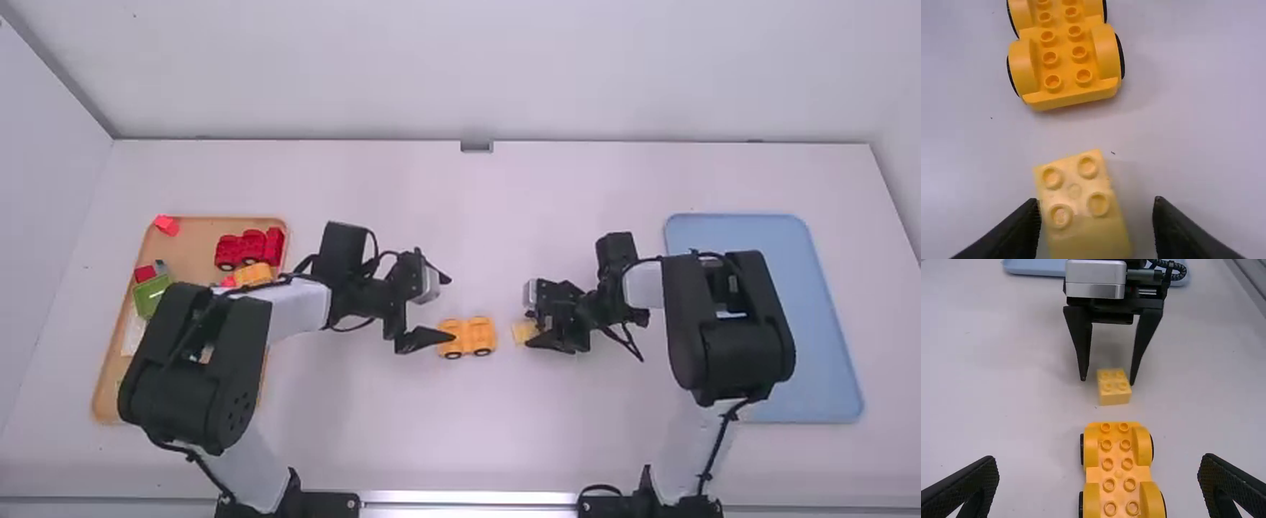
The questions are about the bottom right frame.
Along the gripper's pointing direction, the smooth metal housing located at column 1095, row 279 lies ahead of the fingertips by 10.0 centimetres.
